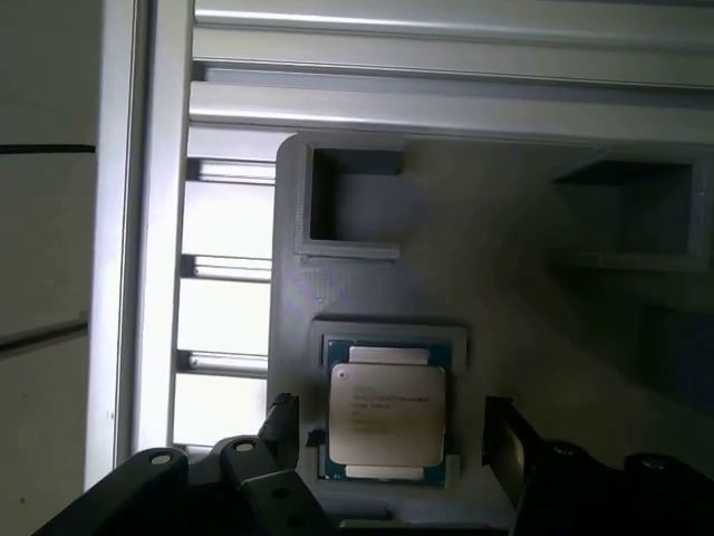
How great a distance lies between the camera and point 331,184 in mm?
170

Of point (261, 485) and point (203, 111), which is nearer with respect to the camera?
point (261, 485)

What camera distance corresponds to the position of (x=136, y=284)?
18.4 centimetres

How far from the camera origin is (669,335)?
0.504 ft

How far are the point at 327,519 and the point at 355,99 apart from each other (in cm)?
15.1

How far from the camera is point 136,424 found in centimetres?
18.5

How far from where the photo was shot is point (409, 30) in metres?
0.176

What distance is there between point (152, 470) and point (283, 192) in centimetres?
11.0

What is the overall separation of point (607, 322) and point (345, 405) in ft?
0.351

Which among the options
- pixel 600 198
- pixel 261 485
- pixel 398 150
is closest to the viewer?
pixel 261 485

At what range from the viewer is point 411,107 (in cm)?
17.6

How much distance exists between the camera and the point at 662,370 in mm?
157

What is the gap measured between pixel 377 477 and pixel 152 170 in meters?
0.150

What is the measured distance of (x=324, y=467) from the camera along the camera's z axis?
0.165m

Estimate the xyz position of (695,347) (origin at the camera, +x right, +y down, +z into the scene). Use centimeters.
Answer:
(10.9, 2.4, 14.1)

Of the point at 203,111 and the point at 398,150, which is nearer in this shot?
the point at 398,150

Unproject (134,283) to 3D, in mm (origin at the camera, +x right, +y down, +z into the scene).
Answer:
(-94, 4, 184)

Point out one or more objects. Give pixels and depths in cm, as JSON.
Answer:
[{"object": "cpu", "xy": [387, 419], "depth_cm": 15.9}]
